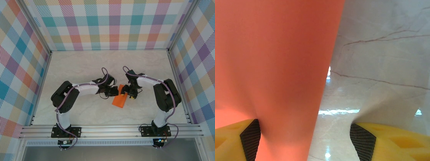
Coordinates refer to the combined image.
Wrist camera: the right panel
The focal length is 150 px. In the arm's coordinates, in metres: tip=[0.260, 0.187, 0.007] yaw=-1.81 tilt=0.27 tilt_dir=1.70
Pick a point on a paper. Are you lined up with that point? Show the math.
Paper: at (260, 34)
Spot straight below the gripper: (308, 124)
Gap right in the image ~ -0.021 m
Gap up in the image ~ 0.057 m
Image right, in the arm's axes = (cos(yaw), sin(yaw)) = (cos(-1.81), sin(-1.81)) = (-0.237, -0.972)
Image up, in the arm's axes = (-sin(yaw), cos(yaw)) = (0.972, -0.237)
Move = gap right * image right + gap up * image up = -0.021 * (-0.237, -0.972) + 0.057 * (0.972, -0.237) = (0.060, 0.007) m
Goal = tip + move = (0.260, 0.187) + (0.060, 0.007) = (0.320, 0.194) m
Length of the move = sqrt(0.060**2 + 0.007**2) = 0.060 m
Lined up (within 0.02 m)? 0.060 >= 0.02, so no
